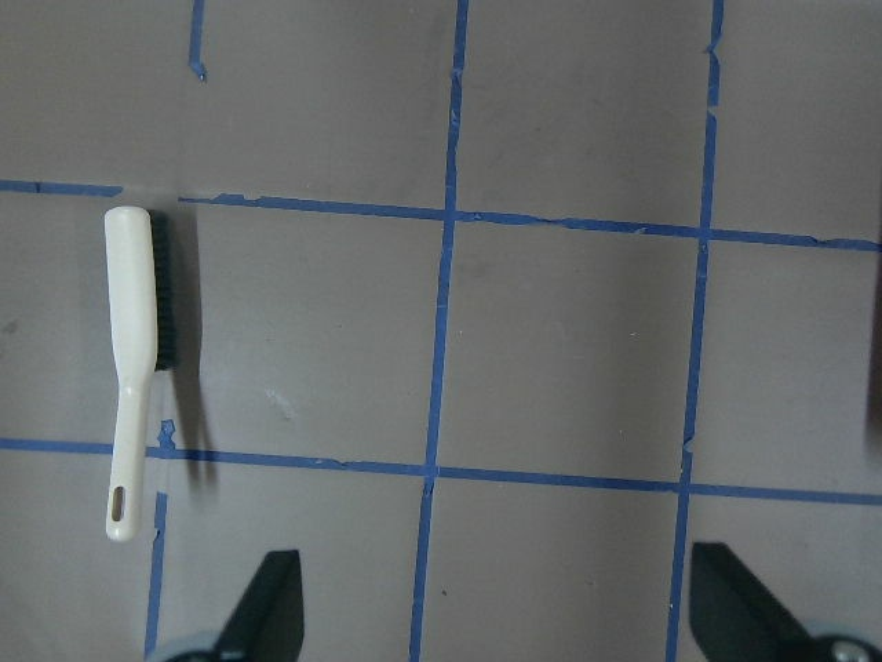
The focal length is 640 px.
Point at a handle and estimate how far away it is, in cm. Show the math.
Position in the image: (127, 465)
Opposite edges: (121, 541), (135, 384)
Size in the image = √((135 - 121)² + (541 - 384)²) = 158 px
Real size ≈ 12.4 cm
Distance = focal length × real size / size in the image = 640 × 12.4 / 158 = 50.2 cm
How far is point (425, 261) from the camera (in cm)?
59.0
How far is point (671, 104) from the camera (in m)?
0.592
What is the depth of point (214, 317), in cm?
58.9
